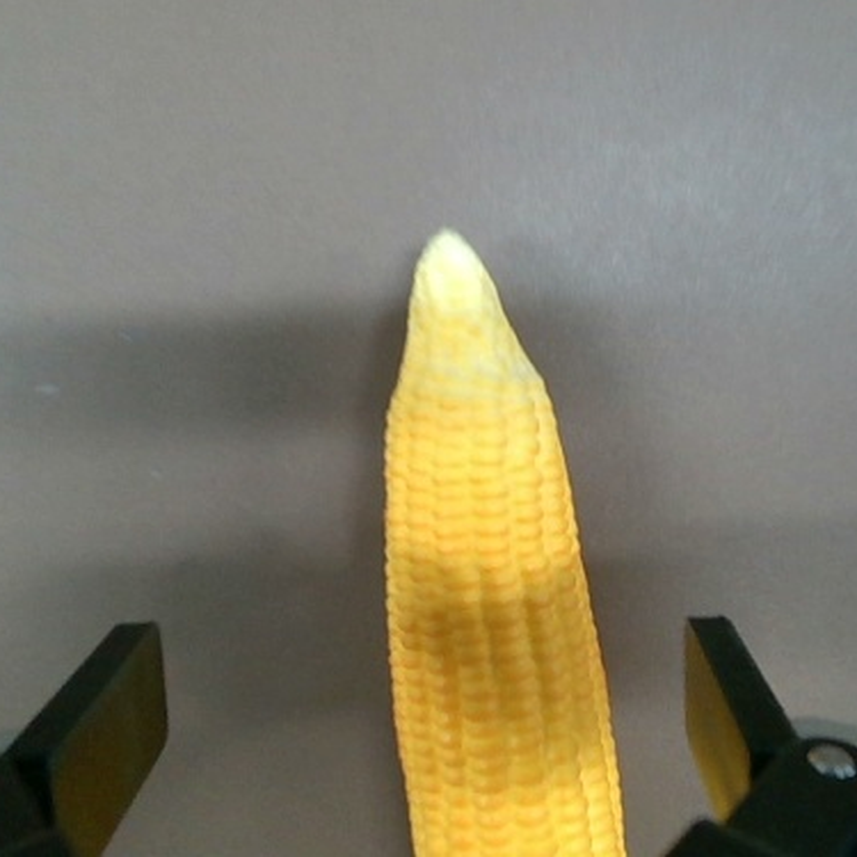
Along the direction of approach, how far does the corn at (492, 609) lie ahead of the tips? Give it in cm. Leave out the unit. 1.2
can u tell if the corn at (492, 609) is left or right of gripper right
